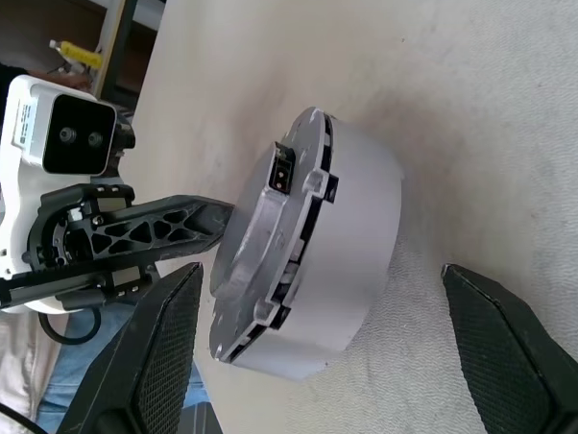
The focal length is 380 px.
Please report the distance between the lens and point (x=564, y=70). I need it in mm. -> 96 mm
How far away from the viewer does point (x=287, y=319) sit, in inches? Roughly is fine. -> 4 in
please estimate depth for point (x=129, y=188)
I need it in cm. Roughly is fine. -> 20 cm
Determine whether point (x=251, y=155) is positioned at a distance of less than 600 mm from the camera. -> Yes
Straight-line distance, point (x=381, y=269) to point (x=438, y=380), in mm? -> 40 mm
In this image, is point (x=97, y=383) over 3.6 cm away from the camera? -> Yes
